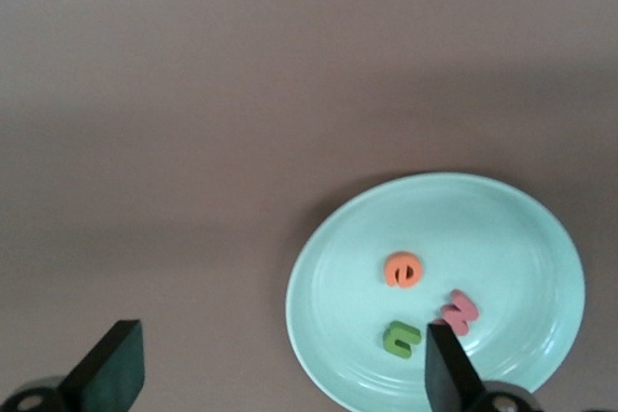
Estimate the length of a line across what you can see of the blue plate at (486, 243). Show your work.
Actual size ≈ 19.7 cm
Edges: (293, 349), (573, 244)
Size in the image = √((573 − 293)² + (349 − 244)²) = 299 px
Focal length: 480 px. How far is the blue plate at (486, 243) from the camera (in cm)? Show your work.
Distance = focal length × actual size ÷ size in the image = 480 × 19.7 ÷ 299 = 31.6 cm
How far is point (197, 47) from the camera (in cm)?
29.6
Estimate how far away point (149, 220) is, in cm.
33.2
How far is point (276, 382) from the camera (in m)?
0.371
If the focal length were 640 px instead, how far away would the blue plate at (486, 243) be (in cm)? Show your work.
Distance = focal length × actual size ÷ size in the image = 640 × 19.7 ÷ 299 = 42.2 cm
